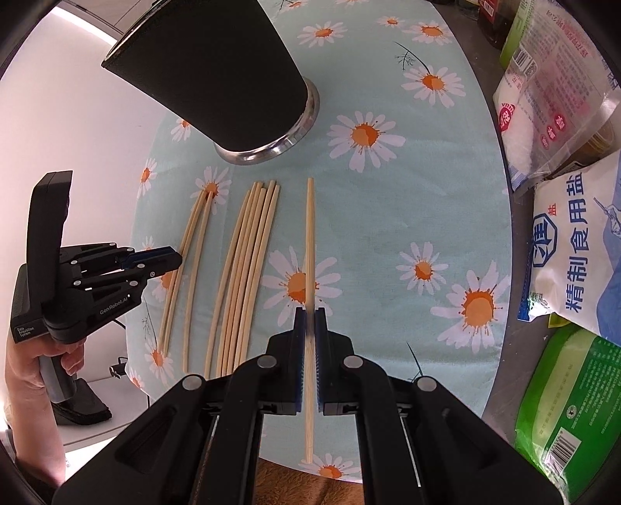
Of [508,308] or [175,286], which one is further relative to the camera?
[175,286]

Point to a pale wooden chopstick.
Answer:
[309,249]

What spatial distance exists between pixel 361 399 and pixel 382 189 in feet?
0.477

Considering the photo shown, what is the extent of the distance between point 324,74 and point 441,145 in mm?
138

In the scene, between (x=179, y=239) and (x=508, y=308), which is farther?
(x=179, y=239)

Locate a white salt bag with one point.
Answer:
(578,249)

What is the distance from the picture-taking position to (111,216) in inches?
39.43

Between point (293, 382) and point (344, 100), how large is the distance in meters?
0.218

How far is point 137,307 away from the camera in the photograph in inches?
9.69

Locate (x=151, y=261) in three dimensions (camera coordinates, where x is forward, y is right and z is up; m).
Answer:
(0.184, -0.143, -0.003)

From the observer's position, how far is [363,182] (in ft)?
0.562

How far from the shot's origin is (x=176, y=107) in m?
0.125

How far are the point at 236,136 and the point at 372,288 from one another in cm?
16.0

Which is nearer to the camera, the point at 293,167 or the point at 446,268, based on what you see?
the point at 446,268

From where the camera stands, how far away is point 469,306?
0.139 meters

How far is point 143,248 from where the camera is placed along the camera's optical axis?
24.9 centimetres

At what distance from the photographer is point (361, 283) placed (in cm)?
16.6

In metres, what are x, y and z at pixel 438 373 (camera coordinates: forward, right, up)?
(0.142, 0.096, -0.085)

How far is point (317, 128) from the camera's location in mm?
187
